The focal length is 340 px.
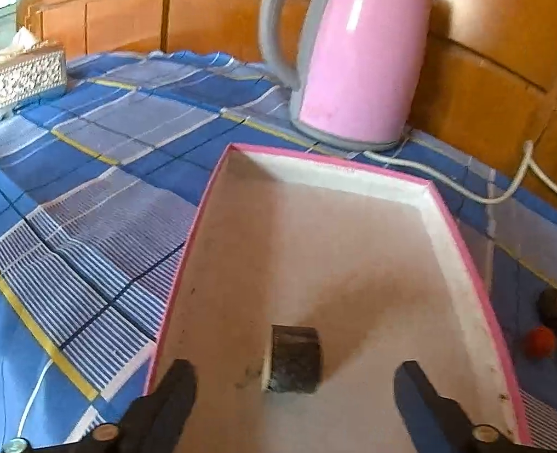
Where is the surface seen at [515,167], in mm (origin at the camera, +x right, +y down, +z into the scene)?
(371, -108, 434)

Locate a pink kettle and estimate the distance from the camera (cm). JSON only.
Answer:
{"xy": [352, 51], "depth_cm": 31.2}

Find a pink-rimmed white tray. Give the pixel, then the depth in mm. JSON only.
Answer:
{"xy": [461, 254], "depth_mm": 221}

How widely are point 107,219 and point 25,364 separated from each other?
126mm

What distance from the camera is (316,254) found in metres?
0.234

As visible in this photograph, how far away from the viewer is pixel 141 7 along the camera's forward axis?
2.123ft

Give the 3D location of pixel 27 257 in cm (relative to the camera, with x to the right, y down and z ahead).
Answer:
(-18.4, 1.5, 19.6)

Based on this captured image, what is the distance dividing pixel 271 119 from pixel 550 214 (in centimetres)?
41.9

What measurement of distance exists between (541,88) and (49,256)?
0.616 m

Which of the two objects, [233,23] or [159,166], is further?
[233,23]

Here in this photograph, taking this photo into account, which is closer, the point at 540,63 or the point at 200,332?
the point at 200,332

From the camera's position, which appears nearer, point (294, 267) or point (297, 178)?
point (294, 267)

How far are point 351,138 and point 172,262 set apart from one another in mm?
247

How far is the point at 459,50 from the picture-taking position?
40.4 cm

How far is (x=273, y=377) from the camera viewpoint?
0.136 m

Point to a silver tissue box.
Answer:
[18, 81]

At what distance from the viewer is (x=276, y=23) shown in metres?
0.309

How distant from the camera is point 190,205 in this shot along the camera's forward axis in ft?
0.861

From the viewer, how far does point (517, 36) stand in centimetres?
34.1

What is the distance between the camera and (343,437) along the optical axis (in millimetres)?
138
